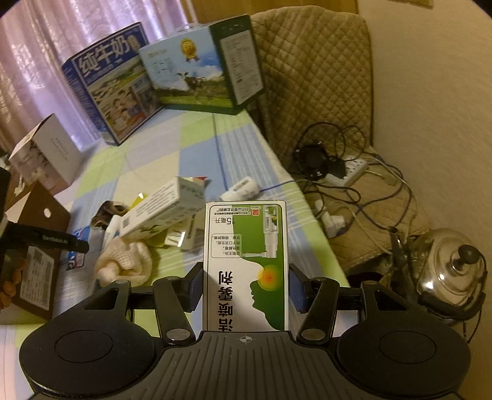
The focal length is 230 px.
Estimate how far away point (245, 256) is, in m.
0.129
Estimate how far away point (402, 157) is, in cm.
60.6
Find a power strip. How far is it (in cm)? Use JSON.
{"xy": [354, 167], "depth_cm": 67.8}
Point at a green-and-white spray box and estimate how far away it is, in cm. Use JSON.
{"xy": [245, 257], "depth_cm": 12.9}
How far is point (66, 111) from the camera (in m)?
1.132
